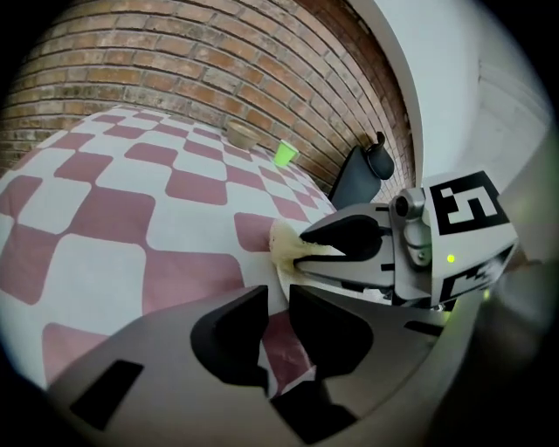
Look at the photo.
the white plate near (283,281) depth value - 143mm
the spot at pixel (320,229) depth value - 158mm
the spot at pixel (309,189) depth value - 476mm
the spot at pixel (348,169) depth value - 555mm
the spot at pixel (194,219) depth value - 136mm
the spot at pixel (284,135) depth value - 500mm
